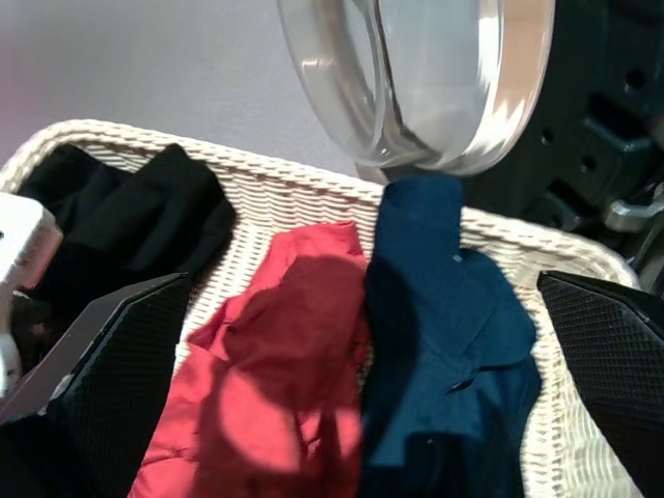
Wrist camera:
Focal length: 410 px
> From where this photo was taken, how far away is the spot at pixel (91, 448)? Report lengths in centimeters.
6.2 centimeters
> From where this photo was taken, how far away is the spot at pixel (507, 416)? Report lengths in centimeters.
21.4 centimeters
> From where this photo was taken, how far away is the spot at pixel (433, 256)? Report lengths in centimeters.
22.1 centimeters
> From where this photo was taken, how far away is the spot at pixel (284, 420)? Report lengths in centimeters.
20.1 centimeters
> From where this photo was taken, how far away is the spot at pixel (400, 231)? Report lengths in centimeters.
22.1 centimeters
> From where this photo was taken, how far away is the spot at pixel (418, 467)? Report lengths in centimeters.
19.4 centimeters
